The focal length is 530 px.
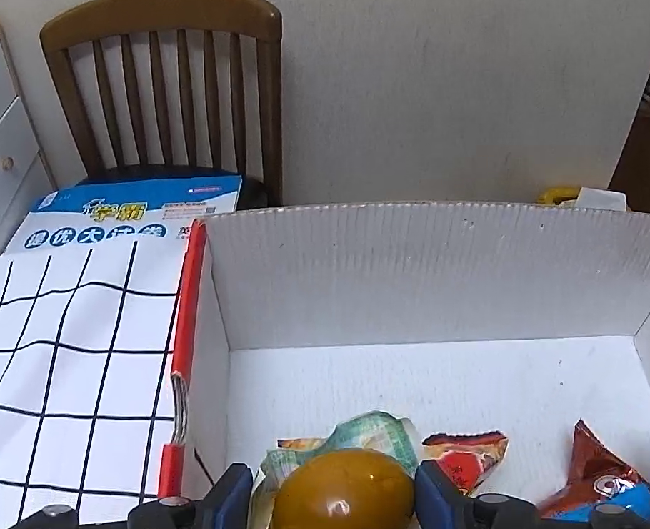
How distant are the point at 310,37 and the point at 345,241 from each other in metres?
0.757

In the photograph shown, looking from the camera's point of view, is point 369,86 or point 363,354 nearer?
point 363,354

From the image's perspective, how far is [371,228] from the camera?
253 millimetres

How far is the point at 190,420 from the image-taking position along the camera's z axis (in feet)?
0.618

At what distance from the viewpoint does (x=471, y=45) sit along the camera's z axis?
923mm

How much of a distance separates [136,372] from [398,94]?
0.833 meters

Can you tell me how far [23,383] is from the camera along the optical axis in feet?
0.963

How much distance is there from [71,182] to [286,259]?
97.1cm

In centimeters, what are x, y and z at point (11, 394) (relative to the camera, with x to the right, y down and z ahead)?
(-19.8, 7.4, 28.8)

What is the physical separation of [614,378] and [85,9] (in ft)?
3.004

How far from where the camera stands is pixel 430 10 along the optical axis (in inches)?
34.33

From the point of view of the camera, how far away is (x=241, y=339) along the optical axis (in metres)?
0.307

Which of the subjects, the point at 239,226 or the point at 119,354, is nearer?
the point at 239,226

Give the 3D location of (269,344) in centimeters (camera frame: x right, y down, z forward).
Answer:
(-3.3, 4.7, 31.2)

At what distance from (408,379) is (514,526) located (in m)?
0.221

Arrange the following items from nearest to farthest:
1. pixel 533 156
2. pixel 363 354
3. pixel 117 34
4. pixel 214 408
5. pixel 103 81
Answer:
pixel 214 408 → pixel 363 354 → pixel 117 34 → pixel 103 81 → pixel 533 156

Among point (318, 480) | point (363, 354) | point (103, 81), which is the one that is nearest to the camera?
point (318, 480)

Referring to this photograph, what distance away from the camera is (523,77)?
0.970 m

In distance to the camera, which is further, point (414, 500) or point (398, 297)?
point (398, 297)

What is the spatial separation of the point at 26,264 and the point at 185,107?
24.94 inches

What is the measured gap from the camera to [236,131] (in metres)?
0.926

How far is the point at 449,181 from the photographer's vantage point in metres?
1.154

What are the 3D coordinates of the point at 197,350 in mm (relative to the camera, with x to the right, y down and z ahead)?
(-53, 35, 214)
